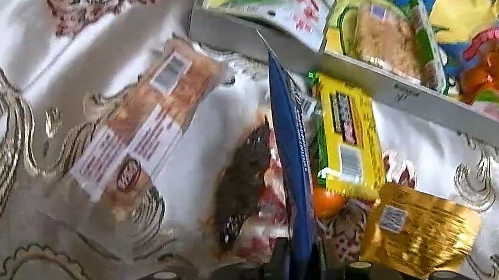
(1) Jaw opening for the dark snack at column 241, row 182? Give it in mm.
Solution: roughly 27mm
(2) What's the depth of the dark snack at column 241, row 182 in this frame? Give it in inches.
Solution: Depth: 9.0in.
